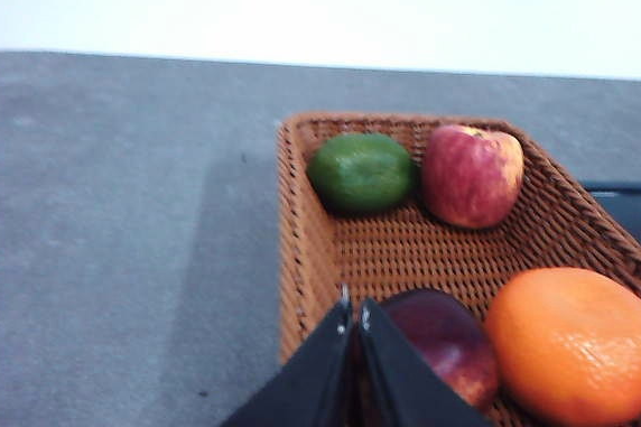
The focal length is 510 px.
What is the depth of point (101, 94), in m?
0.555
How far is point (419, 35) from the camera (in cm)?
71.6
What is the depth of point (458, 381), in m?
0.194
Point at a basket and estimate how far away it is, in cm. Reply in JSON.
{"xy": [386, 254], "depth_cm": 34.0}
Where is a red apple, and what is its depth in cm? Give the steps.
Pixel: (473, 166)
Endpoints: (421, 169), (520, 185)
Span in pixels = √((520 − 421)² + (185 − 169)²) = 100 px
Physical span ≈ 6.9 cm
Depth = focal length × physical span / span in pixels = 510 × 6.9 / 100 = 35.2 cm
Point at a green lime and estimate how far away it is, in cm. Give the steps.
Pixel: (359, 172)
Endpoints: (361, 133), (361, 212)
Span in pixels = 212 − 133 = 79 px
Physical span ≈ 5.6 cm
Depth = focal length × physical span / span in pixels = 510 × 5.6 / 79 = 36.2 cm
